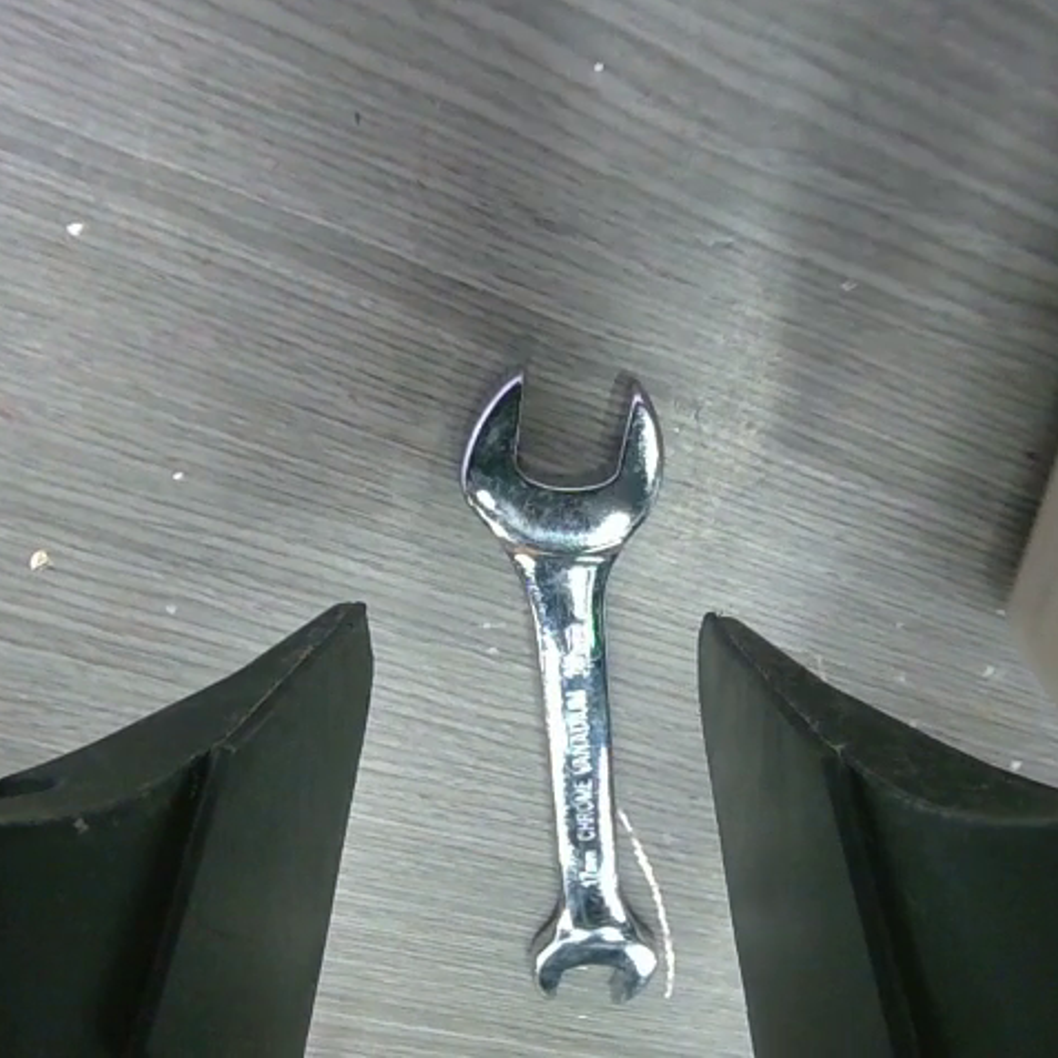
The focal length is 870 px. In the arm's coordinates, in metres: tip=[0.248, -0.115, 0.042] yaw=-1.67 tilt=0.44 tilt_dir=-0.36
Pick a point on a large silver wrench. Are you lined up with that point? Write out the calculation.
Large silver wrench: pixel (560, 535)
Where the gripper would land: (514, 548)
Offset right in the picture ≈ 0.010 m
Offset up in the picture ≈ 0.003 m
Picture right, in the arm's axes = (cos(yaw), sin(yaw)) = (cos(-1.67), sin(-1.67)) = (-0.099, -0.995)
Picture up, in the arm's axes = (-sin(yaw), cos(yaw)) = (0.995, -0.099)
Move = offset right × picture right + offset up × picture up = 0.010 × (-0.099, -0.995) + 0.003 × (0.995, -0.099) = (0.002, -0.010) m
Target = tip + move = (0.248, -0.115) + (0.002, -0.010) = (0.250, -0.125) m
Distance to move = √(0.002² + (-0.010)²) = 0.010 m
Lined up (within 0.02 m)? 0.010 < 0.02, so yes
